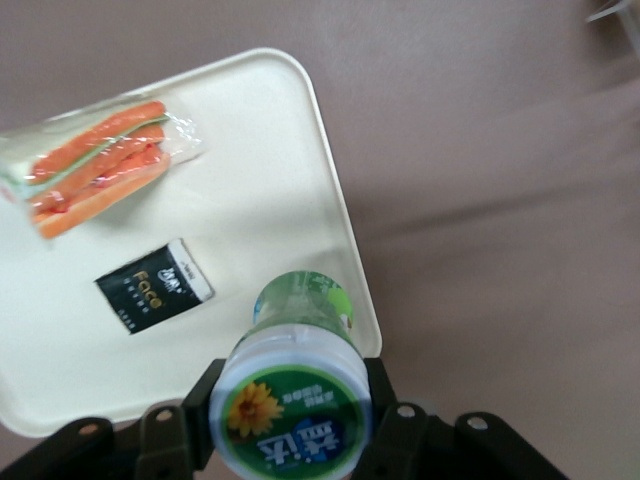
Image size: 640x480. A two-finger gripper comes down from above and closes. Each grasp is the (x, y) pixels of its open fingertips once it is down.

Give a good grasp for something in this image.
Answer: [[149, 239], [184, 316]]

